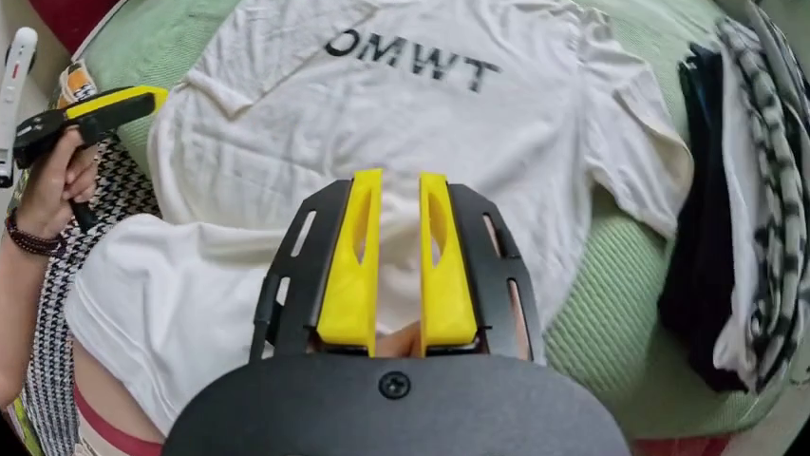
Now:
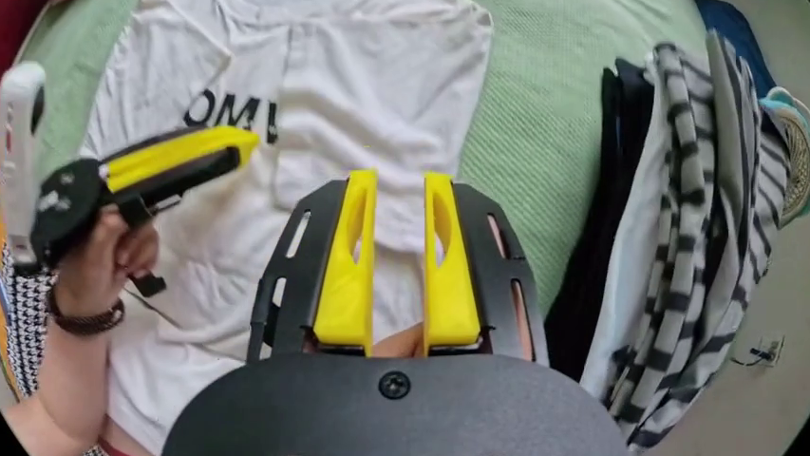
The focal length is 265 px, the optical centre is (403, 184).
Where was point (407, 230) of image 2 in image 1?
[548, 153]
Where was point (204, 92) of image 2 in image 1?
[349, 31]
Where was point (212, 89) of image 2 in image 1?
[357, 29]
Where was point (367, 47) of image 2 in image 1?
[497, 20]
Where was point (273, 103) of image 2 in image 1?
[418, 44]
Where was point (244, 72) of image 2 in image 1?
[390, 21]
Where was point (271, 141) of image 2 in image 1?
[416, 71]
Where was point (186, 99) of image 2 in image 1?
[330, 33]
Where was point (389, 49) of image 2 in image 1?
[515, 23]
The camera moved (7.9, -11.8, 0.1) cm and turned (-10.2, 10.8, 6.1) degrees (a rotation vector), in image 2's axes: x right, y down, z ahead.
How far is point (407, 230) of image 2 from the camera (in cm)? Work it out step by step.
Match in image 1: (548, 153)
Lens distortion: too large to triangulate
Estimated depth ≈ 22.8 cm
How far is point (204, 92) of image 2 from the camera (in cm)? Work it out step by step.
Match in image 1: (349, 31)
Lens distortion: too large to triangulate
Estimated depth ≈ 22.6 cm
